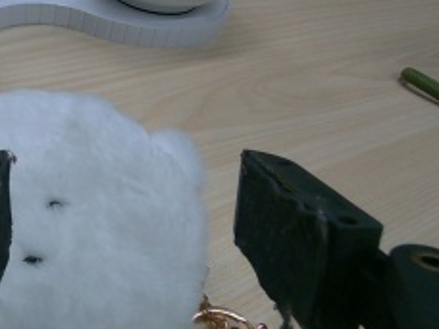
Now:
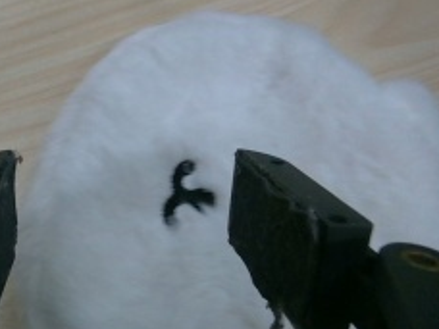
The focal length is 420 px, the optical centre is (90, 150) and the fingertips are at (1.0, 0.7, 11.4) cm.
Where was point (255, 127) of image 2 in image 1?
[47, 164]
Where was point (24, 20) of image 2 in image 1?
out of view
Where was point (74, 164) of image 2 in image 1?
out of view
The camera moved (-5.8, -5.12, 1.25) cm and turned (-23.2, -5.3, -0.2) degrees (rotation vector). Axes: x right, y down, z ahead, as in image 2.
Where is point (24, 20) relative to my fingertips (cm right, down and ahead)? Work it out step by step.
Same point in image 1: out of view, so can't triangulate
Depth ≈ 17.9 cm
Right of the camera = (x - centre x) × depth / focal length = (24 - 90) × 17.9 / 420 = -2.8 cm
Down from the camera = (y - centre y) × depth / focal length = (20 - 150) × 17.9 / 420 = -5.5 cm
From the fingertips = (right, down, depth) - fingertips = (-2.8, -5.5, 17.9) - (1.0, 0.7, 11.4) = (-3.8, -6.2, 6.5) cm
Would closing now pinch that exact spot? no
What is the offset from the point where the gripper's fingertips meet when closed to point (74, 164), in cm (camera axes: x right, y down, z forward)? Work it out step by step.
Same point in image 1: out of view, so can't triangulate
Depth ≈ 15.7 cm
Right of the camera = (x - centre x) × depth / focal length = (74 - 90) × 15.7 / 420 = -0.6 cm
Down from the camera = (y - centre y) × depth / focal length = (164 - 150) × 15.7 / 420 = 0.5 cm
From the fingertips = (right, down, depth) - fingertips = (-0.6, 0.5, 15.7) - (1.0, 0.7, 11.4) = (-1.6, -0.2, 4.3) cm
Would closing now pinch that exact spot? no
